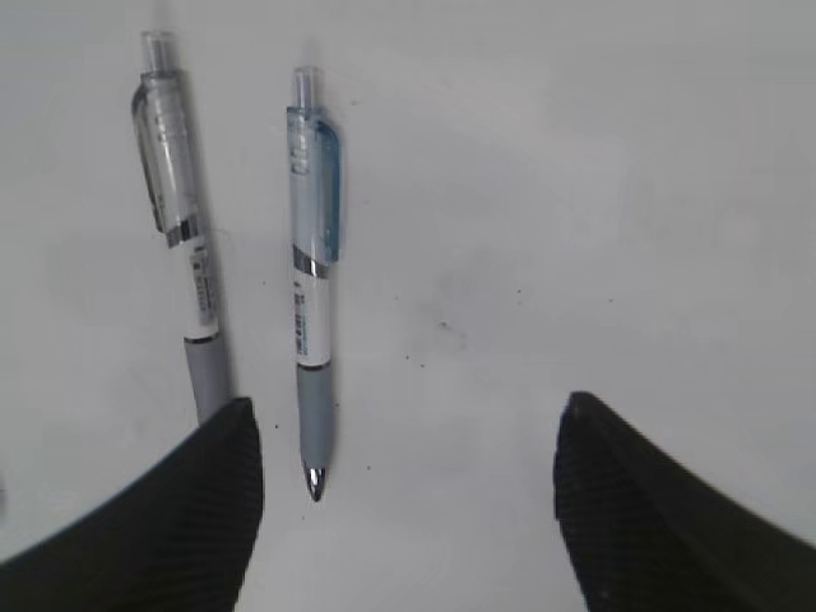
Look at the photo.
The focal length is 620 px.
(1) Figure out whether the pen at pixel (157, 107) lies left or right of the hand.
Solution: left
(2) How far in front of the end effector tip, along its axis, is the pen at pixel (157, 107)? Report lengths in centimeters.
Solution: 10
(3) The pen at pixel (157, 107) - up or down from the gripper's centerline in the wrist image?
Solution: up
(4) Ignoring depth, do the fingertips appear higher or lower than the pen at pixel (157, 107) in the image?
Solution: lower
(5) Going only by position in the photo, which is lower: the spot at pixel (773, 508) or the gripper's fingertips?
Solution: the spot at pixel (773, 508)
